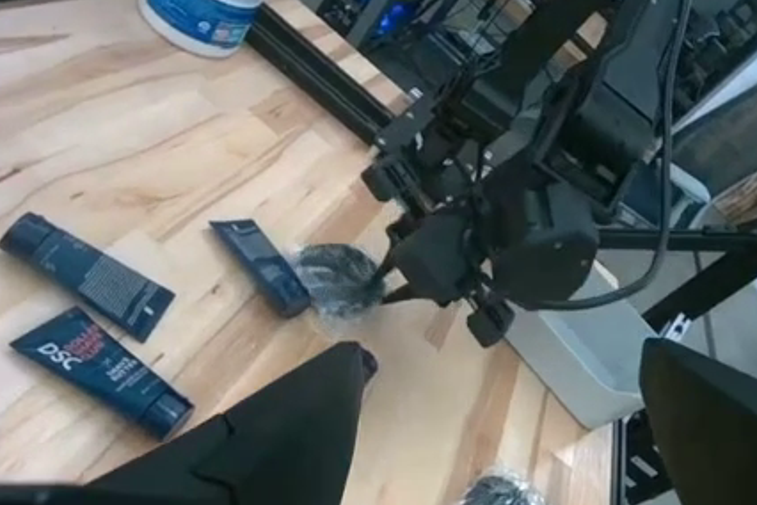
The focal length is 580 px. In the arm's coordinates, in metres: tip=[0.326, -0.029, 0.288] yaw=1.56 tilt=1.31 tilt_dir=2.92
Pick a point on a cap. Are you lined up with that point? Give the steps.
Cap: pixel (166, 413)
Going straight down, the gripper lands: below the image
Offset right in the image ≈ -0.021 m
Offset up in the image ≈ 0.133 m
Image right, in the arm's axes = (cos(yaw), sin(yaw)) = (cos(1.56), sin(1.56)) = (0.011, 1.000)
Image up, in the arm's axes = (-sin(yaw), cos(yaw)) = (-1.000, 0.011)
Move = offset right · image right + offset up · image up = -0.021 · (0.011, 1.000) + 0.133 · (-1.000, 0.011) = (-0.133, -0.020) m
Target = tip + move = (0.326, -0.029) + (-0.133, -0.020) = (0.193, -0.049) m
Length of the move = √((-0.133)² + (-0.020)²) = 0.134 m
Lined up (within 0.02 m)? 0.134 ≥ 0.02, so no
